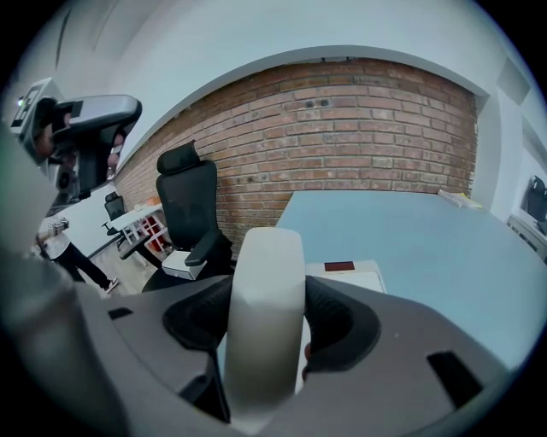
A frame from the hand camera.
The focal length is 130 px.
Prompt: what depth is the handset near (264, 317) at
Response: 67 mm

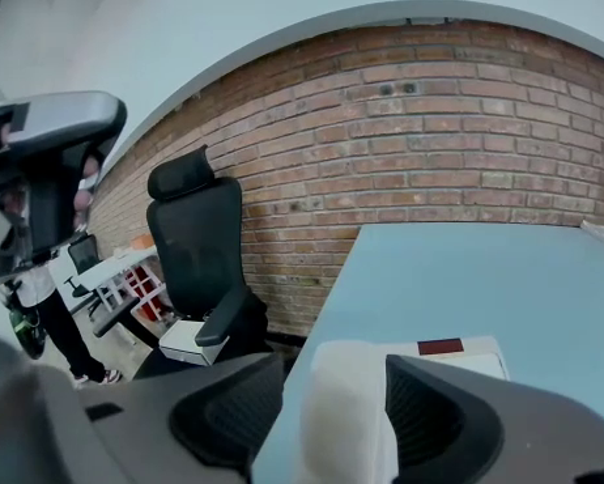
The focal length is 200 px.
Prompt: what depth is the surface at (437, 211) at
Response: 569 mm

